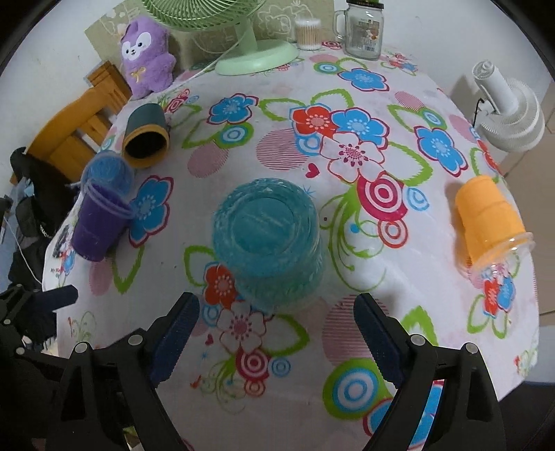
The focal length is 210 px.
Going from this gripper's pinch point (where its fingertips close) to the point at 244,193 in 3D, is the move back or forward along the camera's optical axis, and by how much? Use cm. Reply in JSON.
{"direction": "back", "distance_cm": 2.2}

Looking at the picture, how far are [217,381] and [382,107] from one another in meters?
0.366

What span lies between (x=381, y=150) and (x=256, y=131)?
0.146 m

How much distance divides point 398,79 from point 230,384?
1.601 ft

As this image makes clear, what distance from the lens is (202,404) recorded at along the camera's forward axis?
137 mm

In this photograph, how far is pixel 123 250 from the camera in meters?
0.205

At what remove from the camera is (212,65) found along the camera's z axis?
1.154ft

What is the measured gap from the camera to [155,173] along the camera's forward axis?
23.9 centimetres

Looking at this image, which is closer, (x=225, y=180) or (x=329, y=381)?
(x=329, y=381)

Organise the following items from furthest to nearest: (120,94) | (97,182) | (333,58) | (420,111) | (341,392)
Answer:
(120,94) → (333,58) → (420,111) → (97,182) → (341,392)

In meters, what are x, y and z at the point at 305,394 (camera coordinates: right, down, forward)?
(0.023, 0.122, 0.132)

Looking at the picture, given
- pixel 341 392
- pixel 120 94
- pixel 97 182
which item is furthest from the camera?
pixel 120 94

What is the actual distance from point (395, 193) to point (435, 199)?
0.049m

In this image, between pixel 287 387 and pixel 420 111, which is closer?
pixel 287 387

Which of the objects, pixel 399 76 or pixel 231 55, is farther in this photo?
pixel 231 55

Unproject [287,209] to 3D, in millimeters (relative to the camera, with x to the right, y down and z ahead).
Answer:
(6, -13, 100)

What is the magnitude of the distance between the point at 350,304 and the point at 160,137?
1.031 ft

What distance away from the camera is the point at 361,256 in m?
0.165

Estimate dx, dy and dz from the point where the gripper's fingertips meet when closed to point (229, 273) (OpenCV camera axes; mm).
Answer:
(-40, -6, 48)

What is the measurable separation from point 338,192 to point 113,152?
264 millimetres

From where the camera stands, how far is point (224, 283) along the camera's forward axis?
0.174 meters

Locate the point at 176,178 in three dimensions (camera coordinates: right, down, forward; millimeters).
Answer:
(-117, -69, 227)

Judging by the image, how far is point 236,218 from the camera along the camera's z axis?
0.103m

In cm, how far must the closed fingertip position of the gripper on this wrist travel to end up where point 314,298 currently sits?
4.3

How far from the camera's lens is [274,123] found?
0.234 meters

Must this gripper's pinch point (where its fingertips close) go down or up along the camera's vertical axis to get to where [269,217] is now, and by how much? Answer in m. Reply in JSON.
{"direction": "up", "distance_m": 0.046}

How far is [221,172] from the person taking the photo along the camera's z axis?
0.218 metres
